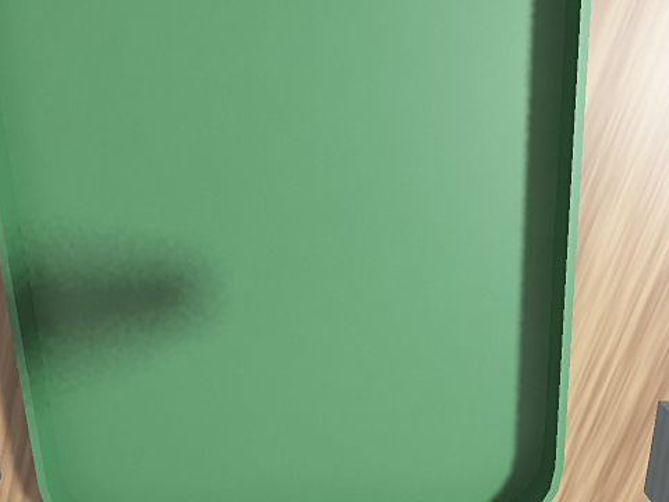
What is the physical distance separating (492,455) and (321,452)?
5.6 centimetres

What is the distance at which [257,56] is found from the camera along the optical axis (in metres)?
0.192

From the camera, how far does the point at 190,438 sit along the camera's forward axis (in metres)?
0.224

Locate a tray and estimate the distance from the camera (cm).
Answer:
[286,241], 20.7 cm

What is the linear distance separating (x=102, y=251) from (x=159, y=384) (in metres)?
0.046

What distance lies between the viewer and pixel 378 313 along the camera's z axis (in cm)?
21.3

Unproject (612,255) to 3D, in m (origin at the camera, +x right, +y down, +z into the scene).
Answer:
(0.085, 0.001, 0.213)

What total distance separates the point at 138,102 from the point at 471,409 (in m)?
0.138

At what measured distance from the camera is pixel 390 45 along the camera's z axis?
19.2cm

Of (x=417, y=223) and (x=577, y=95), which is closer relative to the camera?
(x=577, y=95)

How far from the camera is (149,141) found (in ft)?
0.648

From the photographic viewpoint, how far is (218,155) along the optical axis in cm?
19.9

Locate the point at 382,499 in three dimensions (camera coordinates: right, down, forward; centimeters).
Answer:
(1.6, 8.3, 23.1)

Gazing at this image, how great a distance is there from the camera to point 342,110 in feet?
0.645

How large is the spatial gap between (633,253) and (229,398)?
0.133 meters

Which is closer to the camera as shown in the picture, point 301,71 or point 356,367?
point 301,71

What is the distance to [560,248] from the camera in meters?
0.203

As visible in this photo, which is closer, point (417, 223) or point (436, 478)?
point (417, 223)
